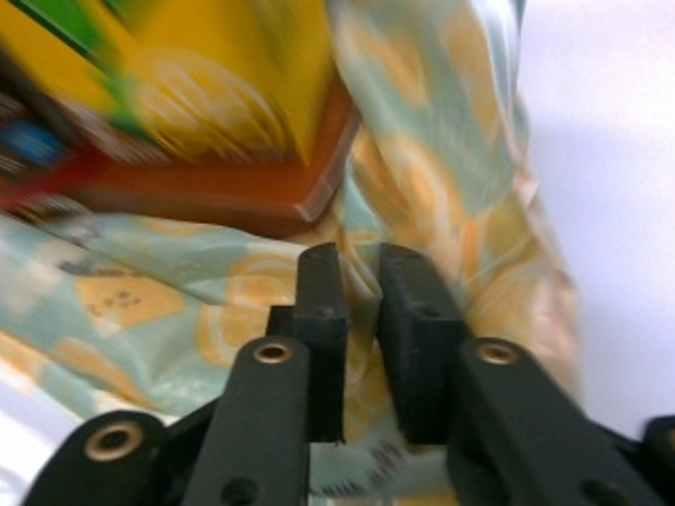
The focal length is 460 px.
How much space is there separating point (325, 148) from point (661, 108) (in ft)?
0.464

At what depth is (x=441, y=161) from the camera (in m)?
0.102

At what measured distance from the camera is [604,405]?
12.8 centimetres

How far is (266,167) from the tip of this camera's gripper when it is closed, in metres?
0.046

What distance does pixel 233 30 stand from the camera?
0.323ft

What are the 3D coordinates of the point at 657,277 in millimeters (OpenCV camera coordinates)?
(99, 8, 146)

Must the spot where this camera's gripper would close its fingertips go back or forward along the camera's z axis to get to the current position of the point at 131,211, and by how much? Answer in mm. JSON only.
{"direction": "forward", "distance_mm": 38}

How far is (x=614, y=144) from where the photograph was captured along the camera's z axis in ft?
0.583

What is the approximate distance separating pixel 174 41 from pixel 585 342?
13.8 centimetres

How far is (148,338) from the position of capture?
0.144 m

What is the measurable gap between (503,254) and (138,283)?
0.392 feet

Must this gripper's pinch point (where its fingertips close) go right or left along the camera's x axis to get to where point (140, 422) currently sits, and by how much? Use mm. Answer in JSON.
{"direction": "left", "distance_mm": 30}

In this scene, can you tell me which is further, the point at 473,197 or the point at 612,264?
the point at 612,264

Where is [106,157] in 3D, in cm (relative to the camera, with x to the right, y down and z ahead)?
(-7.3, -3.0, 14.1)

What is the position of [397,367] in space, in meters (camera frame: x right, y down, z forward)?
(0.010, 0.020, 0.081)

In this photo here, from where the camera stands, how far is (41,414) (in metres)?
0.162

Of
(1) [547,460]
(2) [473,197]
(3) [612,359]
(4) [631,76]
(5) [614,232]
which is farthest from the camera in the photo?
(4) [631,76]

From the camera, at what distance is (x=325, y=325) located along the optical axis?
0.248ft

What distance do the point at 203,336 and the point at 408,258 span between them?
0.262 ft

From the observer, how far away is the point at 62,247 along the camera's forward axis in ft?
0.523

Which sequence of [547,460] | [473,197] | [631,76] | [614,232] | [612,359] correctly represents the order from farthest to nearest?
[631,76] → [614,232] → [612,359] → [473,197] → [547,460]

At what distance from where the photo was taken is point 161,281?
0.159 m

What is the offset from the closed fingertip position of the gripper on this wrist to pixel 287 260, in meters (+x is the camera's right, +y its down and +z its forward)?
(-0.019, -0.004, 0.023)

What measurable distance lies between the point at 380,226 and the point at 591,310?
0.081 meters

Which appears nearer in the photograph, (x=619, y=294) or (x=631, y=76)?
(x=619, y=294)
